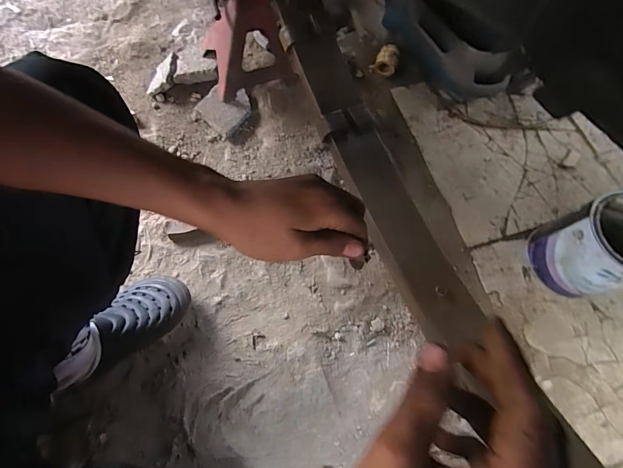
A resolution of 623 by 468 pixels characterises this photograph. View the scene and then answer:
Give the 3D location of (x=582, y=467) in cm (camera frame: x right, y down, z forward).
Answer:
(24.2, 21.0, 34.6)

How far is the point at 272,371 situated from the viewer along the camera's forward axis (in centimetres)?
60.5

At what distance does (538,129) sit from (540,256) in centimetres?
30.9

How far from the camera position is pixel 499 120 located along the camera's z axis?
821mm

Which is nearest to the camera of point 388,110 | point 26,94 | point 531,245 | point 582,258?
point 26,94

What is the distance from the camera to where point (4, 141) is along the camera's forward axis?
22.8 centimetres

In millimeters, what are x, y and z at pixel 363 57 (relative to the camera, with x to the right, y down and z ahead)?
(116, -402, 834)

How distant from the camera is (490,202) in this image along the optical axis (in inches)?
29.40

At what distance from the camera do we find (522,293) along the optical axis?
2.274ft

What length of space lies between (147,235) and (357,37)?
0.65 meters

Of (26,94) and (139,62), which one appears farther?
(139,62)

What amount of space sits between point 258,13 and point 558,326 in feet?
2.54

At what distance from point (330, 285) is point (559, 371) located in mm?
412

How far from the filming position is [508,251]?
71.7 centimetres

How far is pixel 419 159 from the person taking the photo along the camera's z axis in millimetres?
760

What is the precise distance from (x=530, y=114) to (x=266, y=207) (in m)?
0.80

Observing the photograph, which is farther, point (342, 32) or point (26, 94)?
point (342, 32)

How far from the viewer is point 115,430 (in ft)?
1.82

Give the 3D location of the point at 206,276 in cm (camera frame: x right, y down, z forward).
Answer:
(-19.8, 7.9, 65.5)

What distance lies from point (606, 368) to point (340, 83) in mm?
648

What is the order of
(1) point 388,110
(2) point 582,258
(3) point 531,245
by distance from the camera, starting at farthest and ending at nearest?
1. (1) point 388,110
2. (3) point 531,245
3. (2) point 582,258

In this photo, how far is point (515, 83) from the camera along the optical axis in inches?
33.95

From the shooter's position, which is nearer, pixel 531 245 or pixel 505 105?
pixel 531 245
